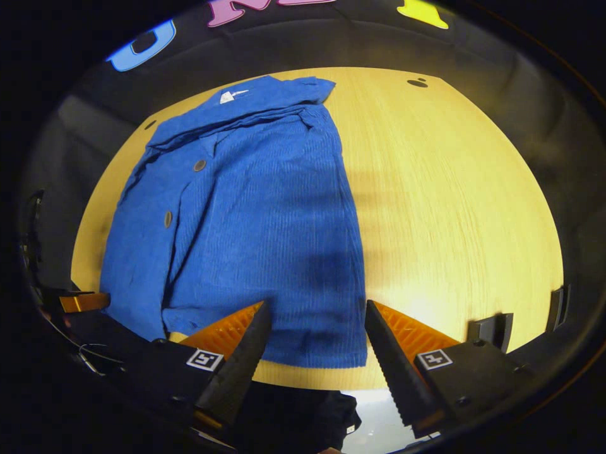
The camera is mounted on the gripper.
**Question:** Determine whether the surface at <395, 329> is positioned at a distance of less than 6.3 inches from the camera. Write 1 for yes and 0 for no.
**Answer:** 1

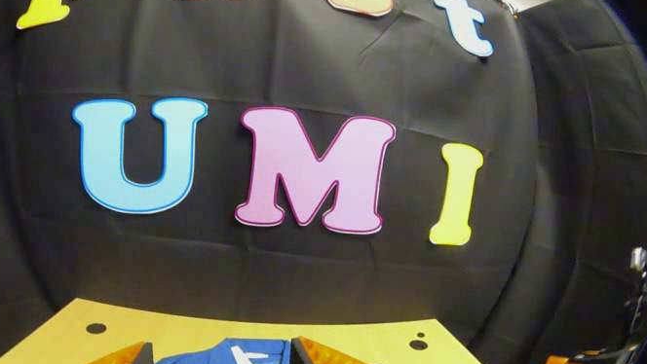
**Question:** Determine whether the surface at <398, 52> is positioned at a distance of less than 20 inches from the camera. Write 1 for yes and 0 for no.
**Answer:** 0

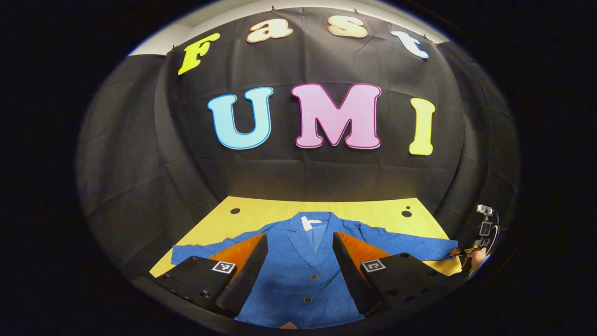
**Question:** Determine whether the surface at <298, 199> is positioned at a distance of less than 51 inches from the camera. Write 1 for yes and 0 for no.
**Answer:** 1

